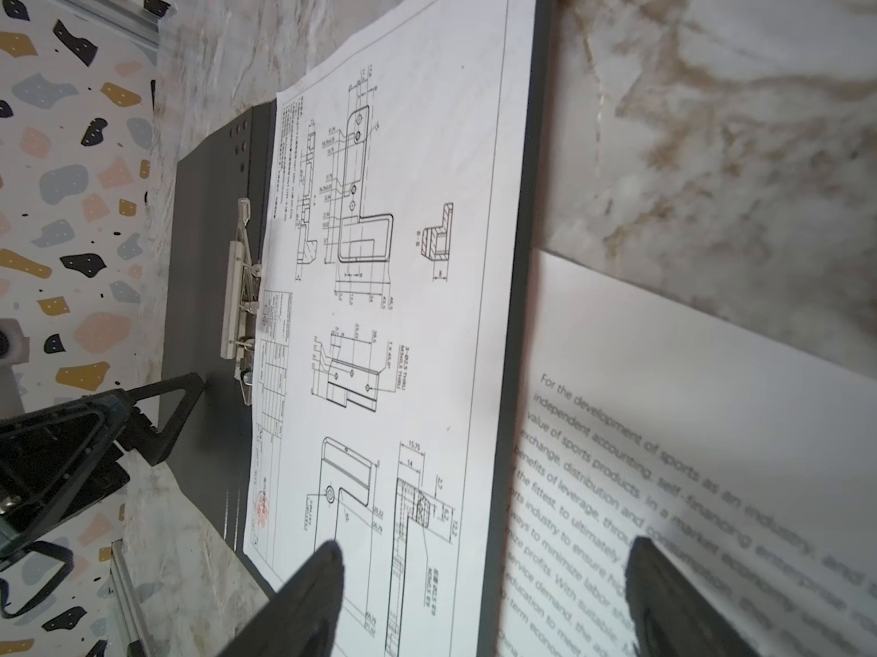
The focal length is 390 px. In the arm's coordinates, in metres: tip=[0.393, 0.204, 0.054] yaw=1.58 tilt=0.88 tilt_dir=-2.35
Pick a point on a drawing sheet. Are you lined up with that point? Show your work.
Drawing sheet: pixel (414, 332)
Where the gripper would land, going straight down: (554, 520)
Gap right in the picture ≈ -0.062 m
Gap up in the picture ≈ 0.061 m
Picture right, in the arm's axes = (cos(yaw), sin(yaw)) = (cos(1.58), sin(1.58)) = (-0.009, 1.000)
Picture up, in the arm's axes = (-sin(yaw), cos(yaw)) = (-1.000, -0.009)
Move = gap right × picture right + gap up × picture up = -0.062 × (-0.009, 1.000) + 0.061 × (-1.000, -0.009) = (-0.060, -0.063) m
Goal = tip + move = (0.393, 0.204) + (-0.060, -0.063) = (0.333, 0.141) m
Distance to move = √((-0.060)² + (-0.063)²) = 0.087 m
Lined up (within 0.02 m)? 0.087 ≥ 0.02, so no
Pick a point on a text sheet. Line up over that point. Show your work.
Text sheet: pixel (777, 452)
Where the gripper would land, going straight down: (554, 520)
Gap right in the picture ≈ 0.058 m
Gap up in the picture ≈ 0.025 m
Picture right, in the arm's axes = (cos(yaw), sin(yaw)) = (cos(1.58), sin(1.58)) = (-0.009, 1.000)
Picture up, in the arm's axes = (-sin(yaw), cos(yaw)) = (-1.000, -0.009)
Move = gap right × picture right + gap up × picture up = 0.058 × (-0.009, 1.000) + 0.025 × (-1.000, -0.009) = (-0.026, 0.058) m
Goal = tip + move = (0.393, 0.204) + (-0.026, 0.058) = (0.367, 0.262) m
Distance to move = √((-0.026)² + 0.058²) = 0.064 m
Lined up before moving (within 0.02 m)? 0.064 ≥ 0.02, so no
